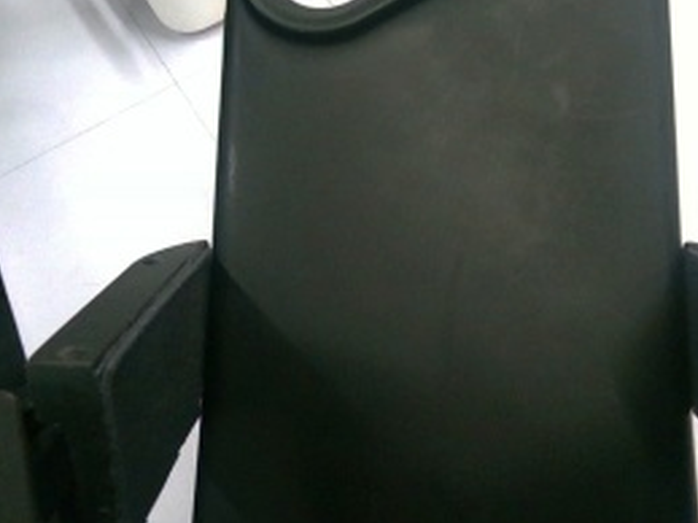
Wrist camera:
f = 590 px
The vector from the surface at column 340, row 465 to the case at column 437, row 195 has a length of 3.9 cm.
The vector from the surface at column 432, row 478 to the surface at column 386, row 155 has a length of 4.4 cm.
The vector from the surface at column 260, row 66 to the surface at column 354, row 149 has a length of 1.9 cm.
The vector from the surface at column 57, row 510 to the surface at column 168, row 165 has a length of 23.3 cm.
The estimated depth of the case at column 437, row 195 from the camera is 8.1 cm.
